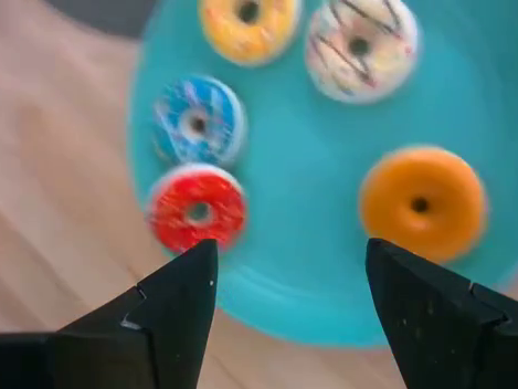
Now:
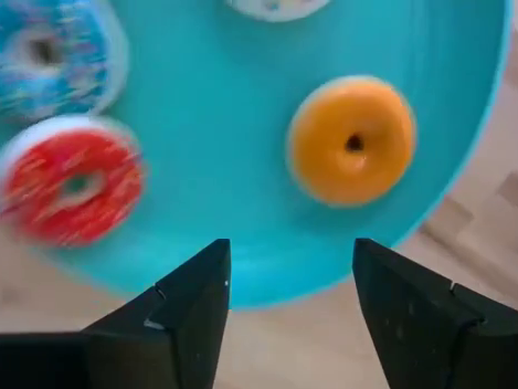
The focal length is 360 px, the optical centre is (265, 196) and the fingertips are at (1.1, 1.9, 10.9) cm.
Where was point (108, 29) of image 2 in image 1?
[236, 110]
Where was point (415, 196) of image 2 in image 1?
[488, 265]
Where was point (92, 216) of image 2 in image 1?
[206, 235]
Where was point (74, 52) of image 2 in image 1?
[215, 124]
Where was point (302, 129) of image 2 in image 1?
[365, 189]
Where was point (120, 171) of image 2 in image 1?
[227, 206]
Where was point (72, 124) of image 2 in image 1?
[201, 167]
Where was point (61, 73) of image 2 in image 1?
[205, 138]
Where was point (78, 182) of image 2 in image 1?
[201, 210]
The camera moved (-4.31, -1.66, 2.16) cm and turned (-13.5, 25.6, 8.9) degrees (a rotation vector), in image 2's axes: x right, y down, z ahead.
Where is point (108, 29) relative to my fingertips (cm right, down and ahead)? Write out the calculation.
Match in image 1: (236, 110)
Lens distortion: small
Corrected for the turn = (236, 110) rotated by (13.5, -25.6, -8.9) degrees = (16, 10)
Shift in x = 16 − 108 = -92 px
Pixels from centre = 16 − 265 = -249 px
Depth = (focal length × move right − pixels from centre × move ahead) / shift = (360 × (-4.31) − (-249) × 2.16) / (-92) = (-1551.6 − (-537.84)) / (-92) = -1013.76 / (-92) = 11.0 cm
Right of the camera = (x − centre x) × depth / focal length = (108 − 265) × 11.0 / 360 = -4.8 cm
Down from the camera = (y − centre y) × depth / focal length = (29 − 196) × 11.0 / 360 = -5.1 cm
From the fingertips = (right, down, depth) − fingertips = (-4.8, -5.1, 11.0) − (1.1, 1.9, 10.9) = (-5.9, -7.0, 0.1) cm
If I closed now, would that point be between the fingertips? no
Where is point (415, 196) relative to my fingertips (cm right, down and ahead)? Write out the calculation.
Match in image 1: (488, 265)
Lens distortion: small
Corrected for the turn = (488, 265) rotated by (13.5, -25.6, -8.9) degrees = (304, 156)
Shift in x = 304 − 415 = -111 px
Pixels from centre = 304 − 265 = 39 px
Depth = (focal length × move right − pixels from centre × move ahead) / shift = (360 × (-4.31) − 39 × 2.16) / (-111) = (-1551.6 − 84.24) / (-111) = -1635.84 / (-111) = 14.7 cm
Right of the camera = (x − centre x) × depth / focal length = (415 − 265) × 14.7 / 360 = 6.1 cm
Down from the camera = (y − centre y) × depth / focal length = (196 − 196) × 14.7 / 360 = 0.0 cm
From the fingertips = (right, down, depth) − fingertips = (6.1, 0.0, 14.7) − (1.1, 1.9, 10.9) = (5.0, -1.9, 3.8) cm
If I closed now, would that point be between the fingertips? no
